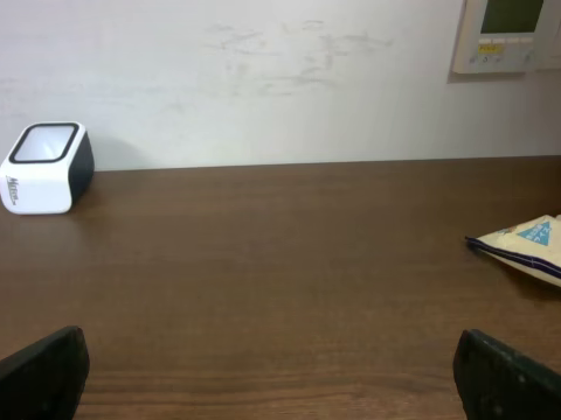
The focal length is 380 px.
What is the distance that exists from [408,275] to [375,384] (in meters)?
0.138

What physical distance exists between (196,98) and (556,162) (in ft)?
1.999

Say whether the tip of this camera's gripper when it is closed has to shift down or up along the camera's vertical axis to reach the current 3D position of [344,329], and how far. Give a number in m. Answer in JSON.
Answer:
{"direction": "down", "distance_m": 0.067}

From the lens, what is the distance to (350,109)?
60.4 cm

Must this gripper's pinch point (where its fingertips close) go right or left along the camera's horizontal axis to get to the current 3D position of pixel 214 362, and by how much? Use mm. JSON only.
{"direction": "left", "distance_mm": 48}

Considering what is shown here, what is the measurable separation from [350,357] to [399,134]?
1.428 feet

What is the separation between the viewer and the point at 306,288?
36.8 centimetres

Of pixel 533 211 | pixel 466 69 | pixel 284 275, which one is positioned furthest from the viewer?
pixel 466 69

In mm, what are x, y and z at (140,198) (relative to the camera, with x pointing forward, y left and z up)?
(529, 197, 16)

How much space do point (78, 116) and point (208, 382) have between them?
475 millimetres

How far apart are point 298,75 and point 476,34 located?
26.8 cm

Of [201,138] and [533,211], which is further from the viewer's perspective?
[201,138]

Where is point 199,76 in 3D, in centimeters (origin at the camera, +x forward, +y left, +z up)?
(55.9, 12.1, 19.9)

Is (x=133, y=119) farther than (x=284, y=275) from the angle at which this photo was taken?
Yes

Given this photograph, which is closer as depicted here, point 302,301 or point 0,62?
point 302,301

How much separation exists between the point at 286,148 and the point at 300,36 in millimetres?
171

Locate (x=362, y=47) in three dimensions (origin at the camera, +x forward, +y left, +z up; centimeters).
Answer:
(56.1, -12.1, 24.1)

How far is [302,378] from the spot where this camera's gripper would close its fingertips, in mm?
209

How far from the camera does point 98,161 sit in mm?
608

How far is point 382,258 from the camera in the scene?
16.24 inches

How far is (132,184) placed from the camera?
56.6 cm

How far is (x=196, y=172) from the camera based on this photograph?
606 millimetres

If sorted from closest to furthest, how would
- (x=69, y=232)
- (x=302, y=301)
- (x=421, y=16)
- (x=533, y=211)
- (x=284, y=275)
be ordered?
(x=302, y=301)
(x=284, y=275)
(x=69, y=232)
(x=533, y=211)
(x=421, y=16)

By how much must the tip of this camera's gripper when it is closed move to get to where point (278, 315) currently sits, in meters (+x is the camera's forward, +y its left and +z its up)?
(0.243, -0.001, -0.059)

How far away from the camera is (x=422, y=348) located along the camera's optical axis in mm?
307

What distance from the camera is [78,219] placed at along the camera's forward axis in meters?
0.477

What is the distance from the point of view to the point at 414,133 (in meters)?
0.633
